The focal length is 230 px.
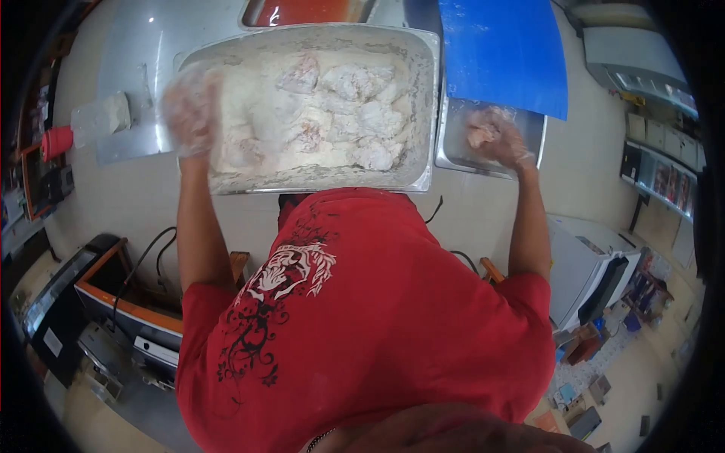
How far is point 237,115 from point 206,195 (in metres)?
0.25

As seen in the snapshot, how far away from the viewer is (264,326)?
0.580 ft

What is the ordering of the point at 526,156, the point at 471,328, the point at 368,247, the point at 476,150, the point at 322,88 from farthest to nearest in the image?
the point at 476,150 → the point at 322,88 → the point at 526,156 → the point at 368,247 → the point at 471,328

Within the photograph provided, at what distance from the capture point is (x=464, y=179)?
1.52 m

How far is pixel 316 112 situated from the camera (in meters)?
0.48

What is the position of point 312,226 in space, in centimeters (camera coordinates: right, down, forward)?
(-6.0, 0.3, 31.0)

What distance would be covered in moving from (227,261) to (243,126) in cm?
32.2

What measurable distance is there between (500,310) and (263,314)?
23.8 cm

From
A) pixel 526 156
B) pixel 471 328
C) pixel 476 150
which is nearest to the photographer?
pixel 471 328

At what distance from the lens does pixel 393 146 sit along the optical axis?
483 millimetres

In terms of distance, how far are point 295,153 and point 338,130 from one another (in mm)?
112

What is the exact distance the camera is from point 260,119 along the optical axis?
0.43m

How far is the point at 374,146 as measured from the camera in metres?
0.49

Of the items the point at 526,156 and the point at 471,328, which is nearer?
the point at 471,328

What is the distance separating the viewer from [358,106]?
447 mm

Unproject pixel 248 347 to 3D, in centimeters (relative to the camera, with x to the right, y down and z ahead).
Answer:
(-9.2, 10.4, 16.3)

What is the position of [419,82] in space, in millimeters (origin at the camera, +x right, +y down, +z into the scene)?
(127, -291, 401)

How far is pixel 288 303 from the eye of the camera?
19.4 centimetres

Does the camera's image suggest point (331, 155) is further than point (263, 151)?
Yes

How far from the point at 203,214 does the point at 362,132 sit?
35.3cm

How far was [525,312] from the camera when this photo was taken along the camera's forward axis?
8.65 inches

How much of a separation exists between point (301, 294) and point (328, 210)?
0.525ft

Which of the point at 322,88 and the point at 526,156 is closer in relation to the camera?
the point at 526,156
